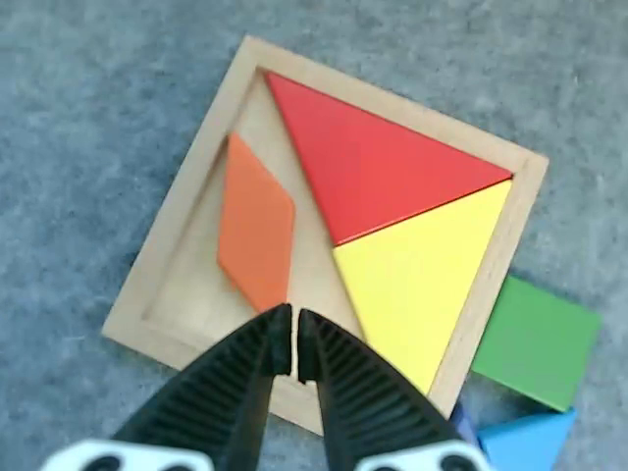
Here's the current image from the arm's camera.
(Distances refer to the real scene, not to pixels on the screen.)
The straight-line distance between point (571, 130) and point (369, 184) is 83 mm.
Point (369, 184) sits 158 mm from the camera.
Relative to the camera, point (95, 341) sits at a depth of 161 mm.
The distance from the camera to point (3, 249) is 165 mm.
The distance between the lens and point (457, 307) is 154 mm.
Along the camera's viewing axis, point (571, 130) is 171 mm out.
The depth at point (545, 267) is 165 mm.
Point (84, 375) appears at a camera distance of 160 mm.
